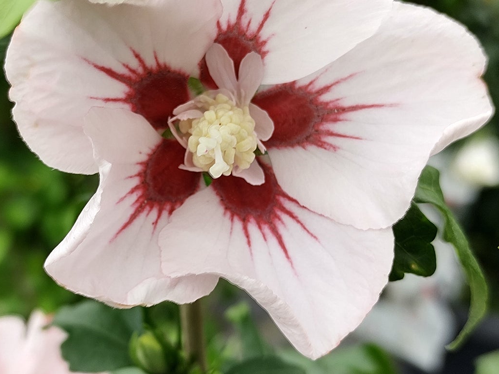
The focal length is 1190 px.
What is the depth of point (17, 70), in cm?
22.2
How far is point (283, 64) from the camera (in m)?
0.243
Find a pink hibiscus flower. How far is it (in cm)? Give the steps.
Position in the image: (251, 125)
Edges: (25, 136), (488, 99)
Size in pixels = sqrt((488 - 25)^2 + (136 - 99)^2) = 464 px
True size ≈ 9.3 cm
Distance from the camera = focal length * true size / size in pixels = 1190 * 9.3 / 464 = 23.9 cm
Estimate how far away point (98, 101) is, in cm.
23.6
